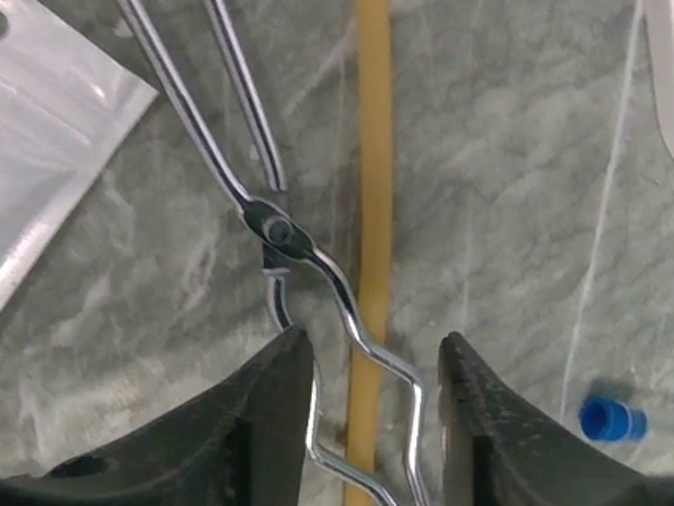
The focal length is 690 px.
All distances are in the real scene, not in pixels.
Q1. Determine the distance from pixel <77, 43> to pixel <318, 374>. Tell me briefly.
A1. Straight-line distance, pixel <77, 43> to pixel <318, 374>: 9.1 centimetres.

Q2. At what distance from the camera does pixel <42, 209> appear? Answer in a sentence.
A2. Seen from the camera, pixel <42, 209> lies at a depth of 14.2 centimetres.

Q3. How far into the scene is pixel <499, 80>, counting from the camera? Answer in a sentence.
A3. The z-distance from the camera to pixel <499, 80> is 16.6 centimetres.

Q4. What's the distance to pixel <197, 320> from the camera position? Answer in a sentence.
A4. Pixel <197, 320> lies at roughly 16.2 centimetres from the camera.

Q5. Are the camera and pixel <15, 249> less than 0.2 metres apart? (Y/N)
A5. Y

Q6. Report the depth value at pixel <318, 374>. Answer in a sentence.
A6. Relative to the camera, pixel <318, 374> sits at a depth of 17.2 centimetres.

